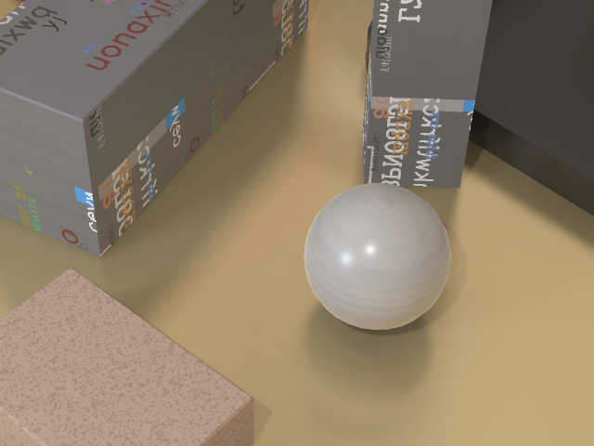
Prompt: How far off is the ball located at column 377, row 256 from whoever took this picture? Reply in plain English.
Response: That's 16.8 inches.

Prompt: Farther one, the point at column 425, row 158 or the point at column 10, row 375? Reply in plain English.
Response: The point at column 425, row 158.

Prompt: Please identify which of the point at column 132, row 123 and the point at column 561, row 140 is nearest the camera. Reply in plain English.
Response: Going with the point at column 132, row 123.

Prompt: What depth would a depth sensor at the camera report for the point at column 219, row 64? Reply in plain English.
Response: It's 20.7 inches away.

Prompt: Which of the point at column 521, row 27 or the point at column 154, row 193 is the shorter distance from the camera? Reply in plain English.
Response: The point at column 154, row 193 is the nearer one.

